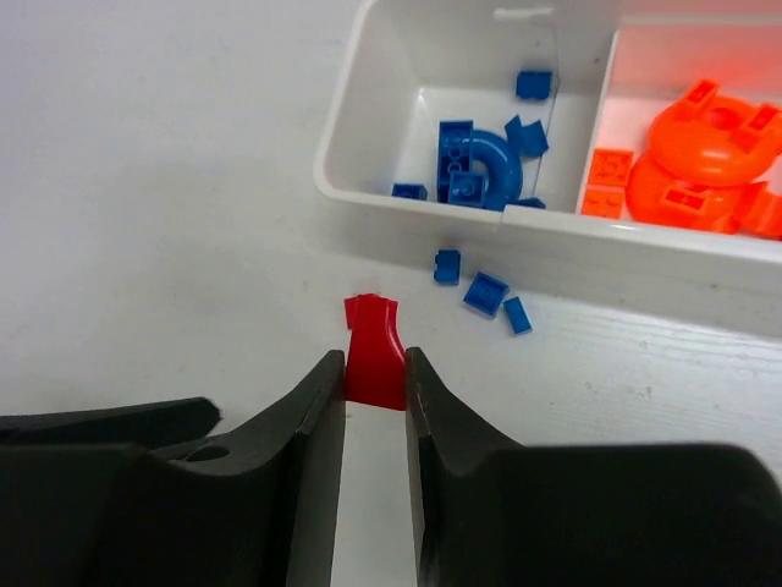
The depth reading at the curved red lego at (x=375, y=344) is 14.0 centimetres.
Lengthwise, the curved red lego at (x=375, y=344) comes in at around 3.2 centimetres.
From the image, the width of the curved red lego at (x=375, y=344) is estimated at 1.6 centimetres.
